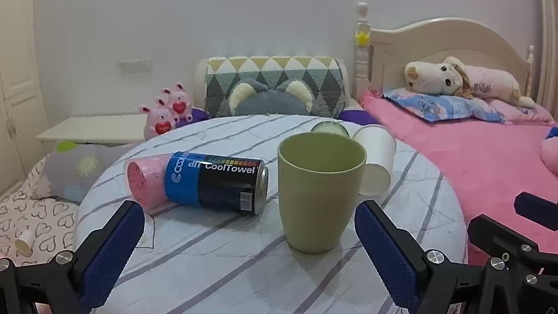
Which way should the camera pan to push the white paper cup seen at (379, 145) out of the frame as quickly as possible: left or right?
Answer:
left
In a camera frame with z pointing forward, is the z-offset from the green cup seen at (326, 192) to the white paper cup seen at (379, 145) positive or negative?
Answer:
positive
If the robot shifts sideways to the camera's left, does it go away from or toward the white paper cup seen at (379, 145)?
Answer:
away from
